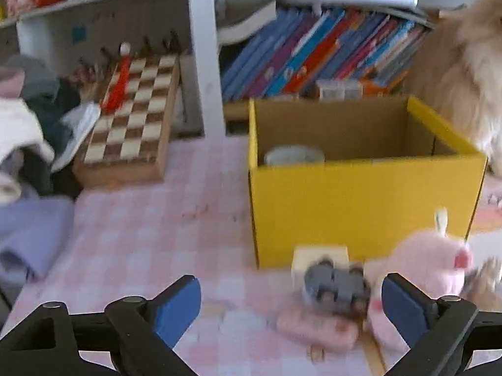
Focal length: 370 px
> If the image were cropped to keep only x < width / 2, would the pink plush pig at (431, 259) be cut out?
yes
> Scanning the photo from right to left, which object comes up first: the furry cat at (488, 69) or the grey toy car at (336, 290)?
the furry cat
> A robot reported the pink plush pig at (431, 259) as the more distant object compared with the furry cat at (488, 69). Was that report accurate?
no
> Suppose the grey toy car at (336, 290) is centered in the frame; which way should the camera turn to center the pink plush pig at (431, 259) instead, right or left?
right
